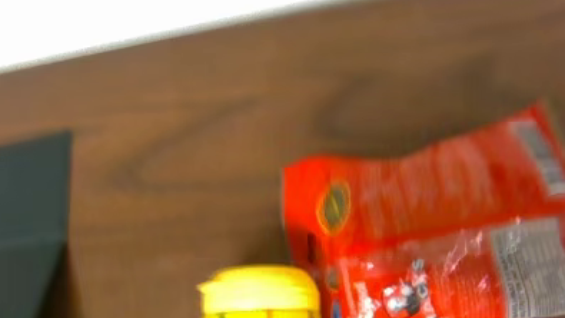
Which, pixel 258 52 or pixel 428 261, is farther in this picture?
pixel 258 52

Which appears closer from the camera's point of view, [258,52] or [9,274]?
[9,274]

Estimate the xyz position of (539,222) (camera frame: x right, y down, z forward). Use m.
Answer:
(0.118, 0.030, 0.217)

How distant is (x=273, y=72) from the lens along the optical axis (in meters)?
0.309

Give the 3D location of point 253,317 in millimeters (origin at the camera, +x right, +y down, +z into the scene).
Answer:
(-13, 69, 197)

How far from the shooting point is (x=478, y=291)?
0.212 meters

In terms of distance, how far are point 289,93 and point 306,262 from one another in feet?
0.365

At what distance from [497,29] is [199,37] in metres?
0.193

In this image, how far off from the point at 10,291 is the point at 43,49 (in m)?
0.184

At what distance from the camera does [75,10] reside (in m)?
0.344

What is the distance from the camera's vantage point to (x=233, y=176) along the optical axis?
0.283 m

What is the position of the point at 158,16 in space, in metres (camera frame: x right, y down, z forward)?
(-0.091, -0.103, 0.342)

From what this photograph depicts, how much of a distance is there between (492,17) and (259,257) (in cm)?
20.7

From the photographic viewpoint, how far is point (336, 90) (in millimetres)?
298

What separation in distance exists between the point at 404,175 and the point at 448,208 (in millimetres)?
29

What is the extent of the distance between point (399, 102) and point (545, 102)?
3.18 inches

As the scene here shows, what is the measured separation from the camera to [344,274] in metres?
0.228

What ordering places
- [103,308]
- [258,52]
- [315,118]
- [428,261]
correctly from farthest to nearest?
1. [258,52]
2. [315,118]
3. [103,308]
4. [428,261]

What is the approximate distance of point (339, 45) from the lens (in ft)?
1.019

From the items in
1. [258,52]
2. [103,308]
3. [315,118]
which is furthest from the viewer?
[258,52]

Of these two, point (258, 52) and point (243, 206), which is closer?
point (243, 206)

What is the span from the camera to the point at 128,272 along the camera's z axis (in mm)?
267

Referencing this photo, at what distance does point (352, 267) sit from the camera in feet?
0.750
